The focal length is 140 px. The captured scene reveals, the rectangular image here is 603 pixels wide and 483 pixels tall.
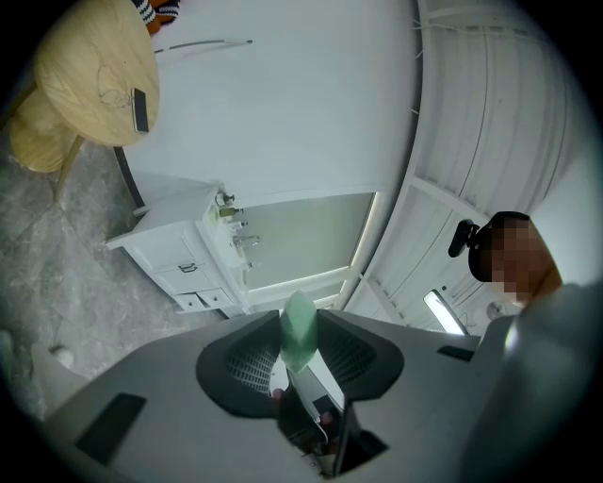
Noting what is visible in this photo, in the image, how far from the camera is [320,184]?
1250 mm

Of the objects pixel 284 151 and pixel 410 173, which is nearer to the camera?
pixel 284 151

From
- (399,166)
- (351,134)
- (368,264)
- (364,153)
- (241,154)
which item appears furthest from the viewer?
(368,264)

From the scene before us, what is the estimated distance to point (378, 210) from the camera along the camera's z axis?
1.753m

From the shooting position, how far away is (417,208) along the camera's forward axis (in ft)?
4.692

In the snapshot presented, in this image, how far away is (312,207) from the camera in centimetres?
151.2

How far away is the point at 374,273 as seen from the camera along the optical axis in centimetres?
239.7

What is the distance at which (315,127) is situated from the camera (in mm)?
915

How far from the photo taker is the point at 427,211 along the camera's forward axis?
52.12 inches

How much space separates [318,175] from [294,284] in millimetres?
1760

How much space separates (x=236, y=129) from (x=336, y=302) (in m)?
3.679

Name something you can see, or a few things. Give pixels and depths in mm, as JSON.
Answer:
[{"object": "soap", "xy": [299, 326], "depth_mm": 97}]

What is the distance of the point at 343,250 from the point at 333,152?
1557 mm

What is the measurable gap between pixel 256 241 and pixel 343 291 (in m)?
2.606

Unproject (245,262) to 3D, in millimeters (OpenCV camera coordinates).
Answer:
(-591, 232, 1492)

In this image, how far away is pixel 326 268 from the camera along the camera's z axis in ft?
8.022

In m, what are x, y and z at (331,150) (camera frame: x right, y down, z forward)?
(0.269, -0.773, 1.070)
